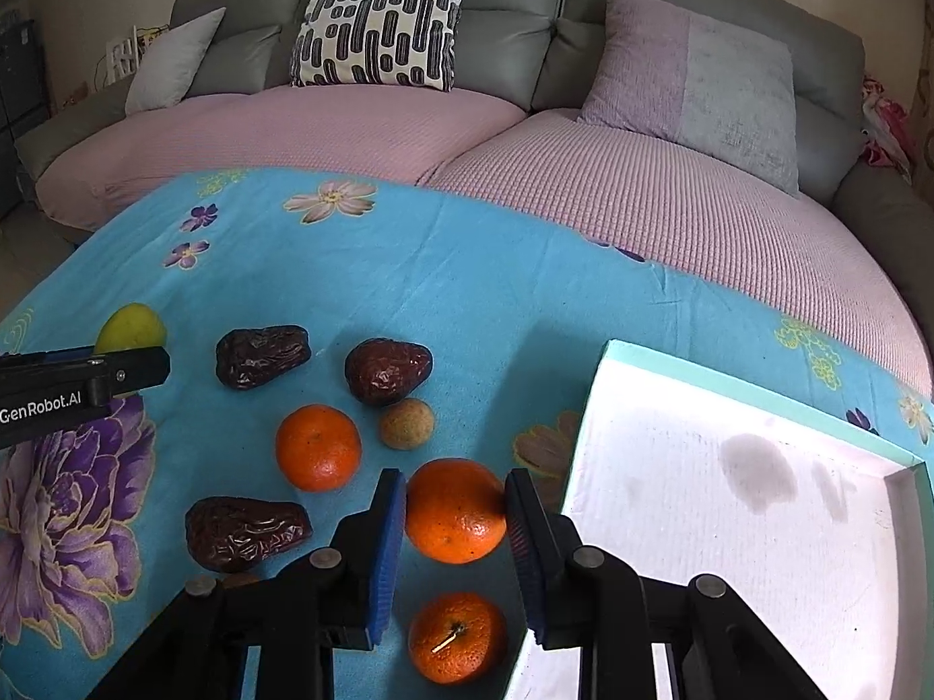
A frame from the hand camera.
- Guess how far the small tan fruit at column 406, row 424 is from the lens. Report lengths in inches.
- 7.1 inches.
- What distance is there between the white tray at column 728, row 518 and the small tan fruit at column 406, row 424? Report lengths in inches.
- 6.5 inches.
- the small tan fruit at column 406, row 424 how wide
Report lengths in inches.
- 1.0 inches.
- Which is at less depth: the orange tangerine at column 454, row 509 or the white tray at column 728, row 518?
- The orange tangerine.
